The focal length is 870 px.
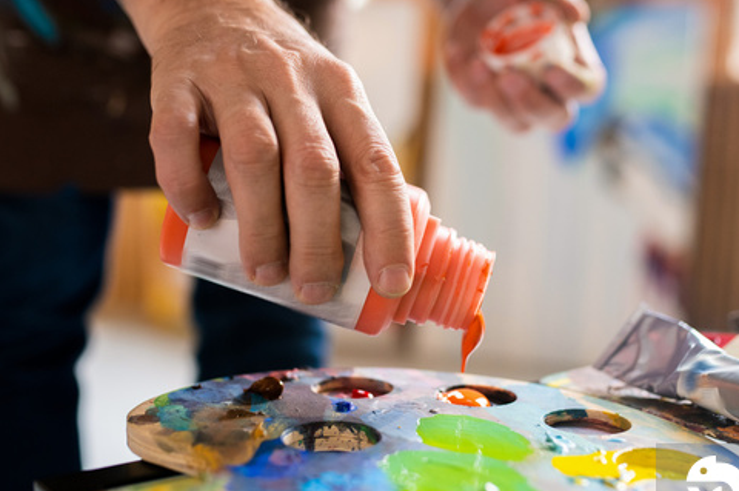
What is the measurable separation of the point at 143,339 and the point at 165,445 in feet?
8.14

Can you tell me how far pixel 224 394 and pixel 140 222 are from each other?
9.09 ft

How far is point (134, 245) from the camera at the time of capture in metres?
3.24

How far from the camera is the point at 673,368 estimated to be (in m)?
0.56

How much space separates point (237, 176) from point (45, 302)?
512 millimetres

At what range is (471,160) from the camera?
2.62 metres

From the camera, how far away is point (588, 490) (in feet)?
1.34

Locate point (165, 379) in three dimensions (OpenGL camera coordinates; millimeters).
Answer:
(-554, -365, -2386)

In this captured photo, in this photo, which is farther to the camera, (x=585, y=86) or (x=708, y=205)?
(x=708, y=205)

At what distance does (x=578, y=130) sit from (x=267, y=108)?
7.18ft

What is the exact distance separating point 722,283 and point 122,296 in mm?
2125

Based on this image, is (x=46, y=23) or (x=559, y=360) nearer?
(x=46, y=23)

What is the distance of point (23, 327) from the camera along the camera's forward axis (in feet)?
2.80

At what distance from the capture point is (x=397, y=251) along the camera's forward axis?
450 mm

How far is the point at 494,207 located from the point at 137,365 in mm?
1150

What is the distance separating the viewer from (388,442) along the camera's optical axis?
1.52 feet

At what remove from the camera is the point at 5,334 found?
0.84 metres

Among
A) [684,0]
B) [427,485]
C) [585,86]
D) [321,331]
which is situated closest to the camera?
[427,485]

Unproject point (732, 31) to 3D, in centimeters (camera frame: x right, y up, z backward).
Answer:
(110, 65, -258)

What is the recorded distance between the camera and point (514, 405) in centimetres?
53

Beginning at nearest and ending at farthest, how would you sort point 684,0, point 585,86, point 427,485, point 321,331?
point 427,485 → point 585,86 → point 321,331 → point 684,0

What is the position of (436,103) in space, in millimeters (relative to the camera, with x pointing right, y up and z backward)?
(205, 432, -2650)

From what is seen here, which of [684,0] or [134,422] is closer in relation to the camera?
[134,422]
